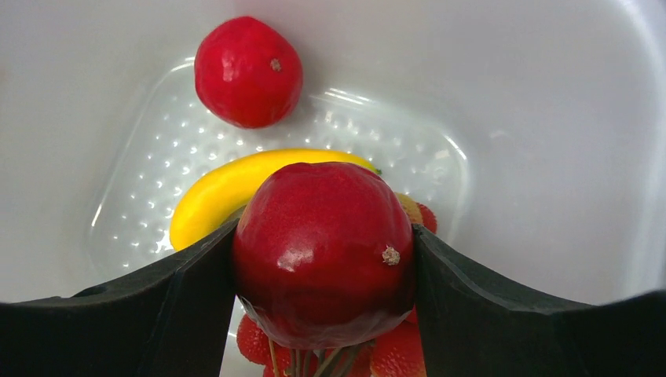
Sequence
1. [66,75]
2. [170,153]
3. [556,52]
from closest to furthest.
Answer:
[556,52]
[66,75]
[170,153]

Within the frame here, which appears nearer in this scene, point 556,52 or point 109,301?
point 109,301

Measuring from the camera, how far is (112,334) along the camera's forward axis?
62 millimetres

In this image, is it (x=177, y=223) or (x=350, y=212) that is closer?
(x=350, y=212)

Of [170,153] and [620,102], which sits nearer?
[620,102]

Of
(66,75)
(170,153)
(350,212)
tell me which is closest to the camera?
(350,212)

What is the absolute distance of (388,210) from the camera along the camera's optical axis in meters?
0.117

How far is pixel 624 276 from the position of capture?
11.7 centimetres

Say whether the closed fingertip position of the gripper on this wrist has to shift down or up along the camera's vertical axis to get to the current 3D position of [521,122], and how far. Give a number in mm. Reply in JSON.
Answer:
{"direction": "up", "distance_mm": 54}

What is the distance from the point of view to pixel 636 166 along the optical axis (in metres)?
0.124

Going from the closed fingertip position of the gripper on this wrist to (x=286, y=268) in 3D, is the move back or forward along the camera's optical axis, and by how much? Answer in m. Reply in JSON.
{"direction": "back", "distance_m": 0.046}

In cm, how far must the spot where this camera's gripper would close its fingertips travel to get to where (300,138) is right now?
14.1

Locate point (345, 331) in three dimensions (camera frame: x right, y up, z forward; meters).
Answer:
(0.002, -0.047, 0.109)

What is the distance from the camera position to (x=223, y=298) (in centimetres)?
11.8

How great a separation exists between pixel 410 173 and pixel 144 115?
0.222 m

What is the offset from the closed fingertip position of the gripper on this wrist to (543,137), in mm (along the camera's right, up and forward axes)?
(109, 43, 21)

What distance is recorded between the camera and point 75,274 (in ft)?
0.848

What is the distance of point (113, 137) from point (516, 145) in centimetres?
28.4

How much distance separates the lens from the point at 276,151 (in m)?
0.246

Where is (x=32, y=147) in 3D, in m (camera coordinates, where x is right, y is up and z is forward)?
(-0.195, 0.025, 0.214)

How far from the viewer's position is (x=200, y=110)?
28.5 cm

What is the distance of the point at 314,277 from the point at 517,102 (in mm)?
155

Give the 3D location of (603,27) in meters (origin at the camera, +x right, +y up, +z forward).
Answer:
(0.108, 0.065, 0.137)

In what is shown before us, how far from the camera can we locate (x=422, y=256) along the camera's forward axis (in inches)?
4.63

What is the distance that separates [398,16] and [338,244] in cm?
15.6

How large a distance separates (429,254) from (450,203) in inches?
6.17

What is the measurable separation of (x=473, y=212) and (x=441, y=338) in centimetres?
15.7
